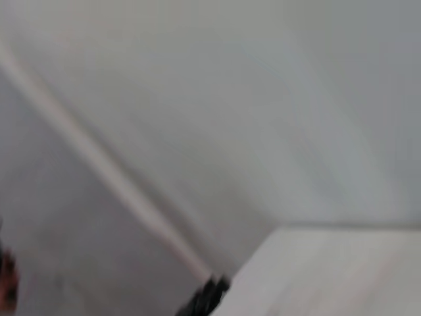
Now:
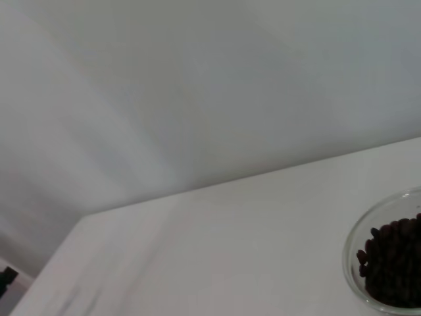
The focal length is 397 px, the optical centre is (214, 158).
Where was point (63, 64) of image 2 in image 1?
[310, 67]
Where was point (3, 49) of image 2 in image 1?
[251, 49]
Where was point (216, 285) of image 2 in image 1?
out of view
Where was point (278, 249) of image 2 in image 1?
out of view
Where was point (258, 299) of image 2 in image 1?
out of view
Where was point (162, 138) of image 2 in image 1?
[405, 155]
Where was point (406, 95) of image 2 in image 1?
out of view
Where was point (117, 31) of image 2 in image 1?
[390, 35]
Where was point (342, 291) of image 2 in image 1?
out of view
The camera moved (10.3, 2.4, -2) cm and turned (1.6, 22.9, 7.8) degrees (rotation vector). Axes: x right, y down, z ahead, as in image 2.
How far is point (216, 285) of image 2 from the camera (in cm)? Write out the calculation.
In image 1: out of view, so can't triangulate
Estimated depth ~ 44.8 cm
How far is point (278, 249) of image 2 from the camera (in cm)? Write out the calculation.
In image 1: out of view, so can't triangulate
Estimated depth ~ 42.2 cm
